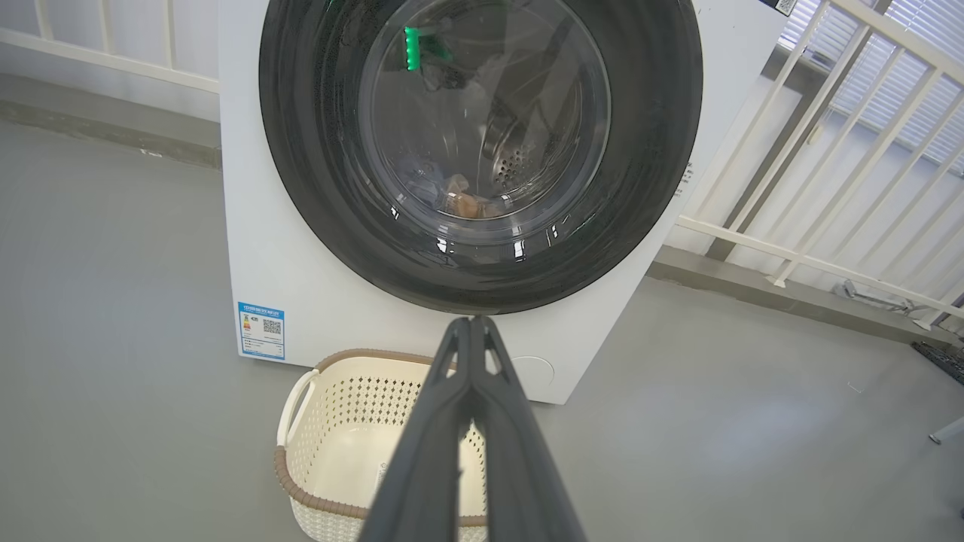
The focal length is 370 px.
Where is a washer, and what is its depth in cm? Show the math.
Position in the image: (467, 138)
Endpoints: (225, 201), (684, 201)
Span in the image = 684 - 225 = 459 px
Real span ≈ 57.1 cm
Depth = focal length · real span / span in the image = 370 · 57.1 / 459 = 46.0 cm
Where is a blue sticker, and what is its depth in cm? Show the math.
Position in the image: (262, 321)
Endpoints: (240, 331), (284, 331)
Span in the image = 284 - 240 = 44 px
Real span ≈ 6.4 cm
Depth = focal length · real span / span in the image = 370 · 6.4 / 44 = 53.8 cm
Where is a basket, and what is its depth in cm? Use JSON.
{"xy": [343, 433], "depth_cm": 51.6}
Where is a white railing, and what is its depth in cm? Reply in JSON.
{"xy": [798, 257], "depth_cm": 133.9}
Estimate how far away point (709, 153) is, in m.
0.442
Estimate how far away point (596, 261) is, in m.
0.459
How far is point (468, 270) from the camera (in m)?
0.464
